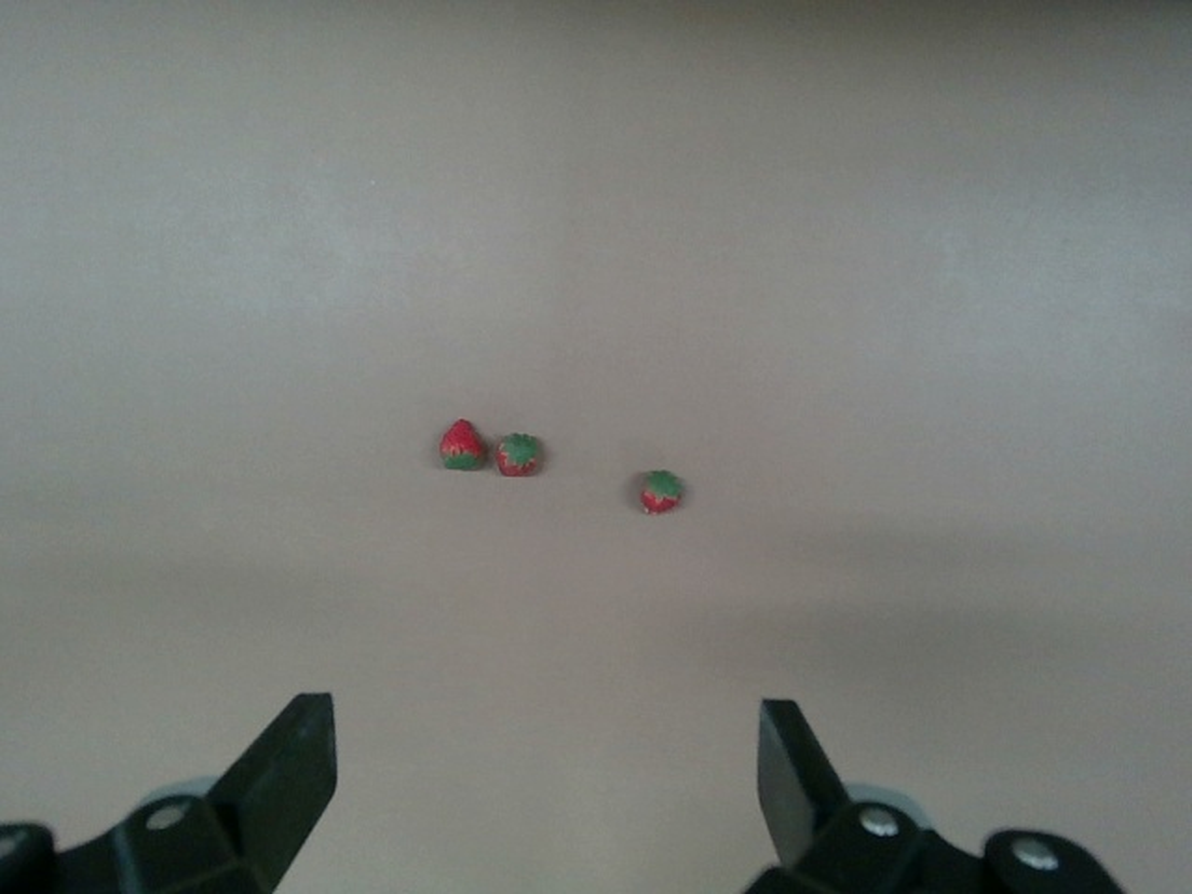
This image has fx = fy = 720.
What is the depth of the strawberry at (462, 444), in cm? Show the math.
Physical size ≈ 3.8 cm
Edges: (462, 419), (462, 468)
Size in the image = 468 - 419 = 49 px
Distance = focal length * physical size / size in the image = 720 * 3.8 / 49 = 55.8 cm
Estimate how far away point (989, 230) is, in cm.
55.1
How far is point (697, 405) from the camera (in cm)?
57.3
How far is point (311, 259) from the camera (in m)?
0.560
